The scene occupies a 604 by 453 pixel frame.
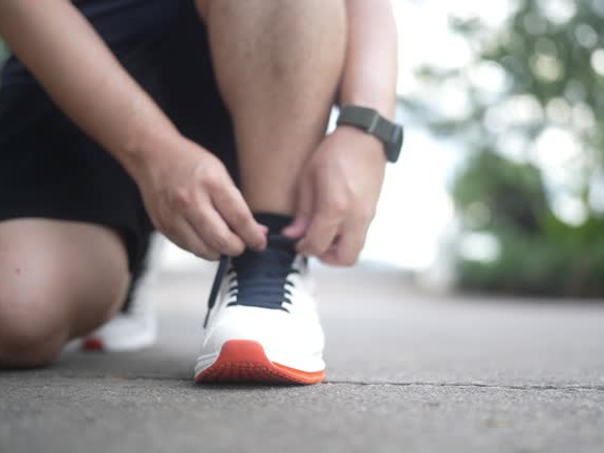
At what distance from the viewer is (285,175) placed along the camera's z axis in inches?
35.3

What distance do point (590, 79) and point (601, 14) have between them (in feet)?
1.43

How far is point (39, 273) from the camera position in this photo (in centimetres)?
96

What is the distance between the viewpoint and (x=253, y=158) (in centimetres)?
92

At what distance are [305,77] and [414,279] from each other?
6.73 metres

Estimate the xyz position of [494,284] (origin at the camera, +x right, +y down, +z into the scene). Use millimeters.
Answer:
(1509, 456, 5070)

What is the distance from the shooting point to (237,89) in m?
0.95

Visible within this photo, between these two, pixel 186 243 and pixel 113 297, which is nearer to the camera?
pixel 186 243

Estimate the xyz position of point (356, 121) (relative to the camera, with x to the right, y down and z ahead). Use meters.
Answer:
(0.07, -0.14, 0.86)

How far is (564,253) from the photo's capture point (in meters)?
4.35

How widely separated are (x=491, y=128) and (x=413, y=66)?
2.89ft

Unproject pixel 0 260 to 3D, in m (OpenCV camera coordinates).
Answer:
(-0.43, 0.05, 0.95)

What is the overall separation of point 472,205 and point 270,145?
497 cm

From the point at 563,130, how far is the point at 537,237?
0.81 meters

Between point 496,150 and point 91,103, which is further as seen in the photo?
point 496,150

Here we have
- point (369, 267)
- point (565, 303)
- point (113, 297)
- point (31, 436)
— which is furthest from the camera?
point (369, 267)

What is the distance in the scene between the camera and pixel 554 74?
4.67 metres

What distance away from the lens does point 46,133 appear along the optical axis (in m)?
1.06

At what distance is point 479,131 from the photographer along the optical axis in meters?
5.14

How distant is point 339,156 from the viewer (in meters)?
0.84

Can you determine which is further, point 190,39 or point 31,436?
point 190,39

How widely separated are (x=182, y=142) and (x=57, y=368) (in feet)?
1.40

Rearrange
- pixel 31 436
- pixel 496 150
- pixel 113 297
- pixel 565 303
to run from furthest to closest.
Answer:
1. pixel 496 150
2. pixel 565 303
3. pixel 113 297
4. pixel 31 436
